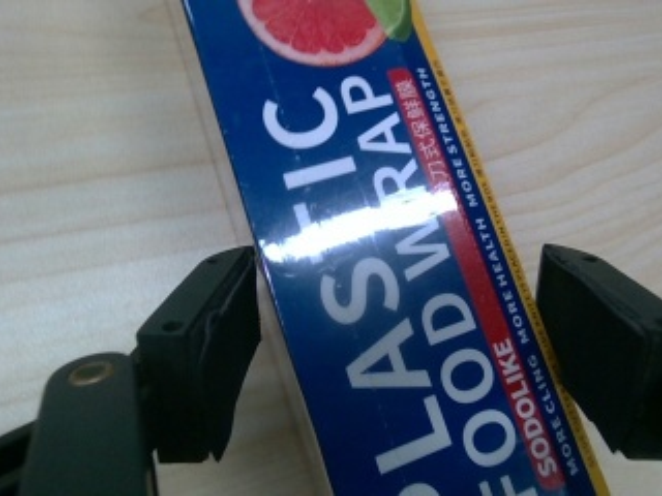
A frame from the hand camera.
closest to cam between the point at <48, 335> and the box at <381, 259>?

The box at <381, 259> is the nearer one.

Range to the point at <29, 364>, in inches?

Roughly 4.5in from the viewpoint.

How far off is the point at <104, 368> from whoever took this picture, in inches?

Approximately 2.6in.

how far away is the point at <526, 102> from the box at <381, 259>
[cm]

approx 12.7cm

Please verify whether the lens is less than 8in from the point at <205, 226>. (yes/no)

Yes.

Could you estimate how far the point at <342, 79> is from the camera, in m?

Approximately 0.074m.

